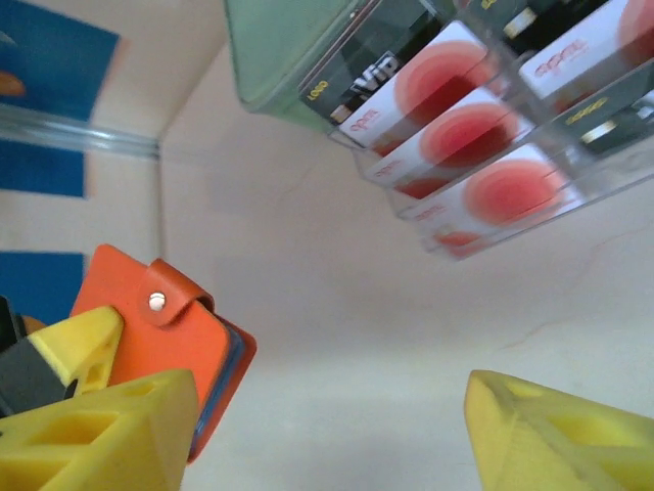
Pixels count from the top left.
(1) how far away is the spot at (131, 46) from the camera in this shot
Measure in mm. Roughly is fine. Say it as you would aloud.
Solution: six hundred seven millimetres
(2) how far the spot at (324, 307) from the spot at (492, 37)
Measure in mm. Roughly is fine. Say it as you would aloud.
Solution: two hundred seventy millimetres
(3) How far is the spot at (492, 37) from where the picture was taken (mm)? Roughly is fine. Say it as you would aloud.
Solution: one hundred eighty-seven millimetres
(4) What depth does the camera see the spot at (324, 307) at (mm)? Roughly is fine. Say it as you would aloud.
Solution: three hundred ninety-one millimetres
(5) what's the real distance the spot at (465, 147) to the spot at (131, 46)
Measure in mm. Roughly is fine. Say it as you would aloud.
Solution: five hundred eighty-eight millimetres
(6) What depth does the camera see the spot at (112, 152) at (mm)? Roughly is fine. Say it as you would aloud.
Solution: eight hundred twenty-one millimetres
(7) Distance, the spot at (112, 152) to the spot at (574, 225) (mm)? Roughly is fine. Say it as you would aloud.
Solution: eight hundred forty-nine millimetres
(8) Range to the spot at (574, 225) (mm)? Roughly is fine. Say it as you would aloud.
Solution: two hundred twenty-five millimetres
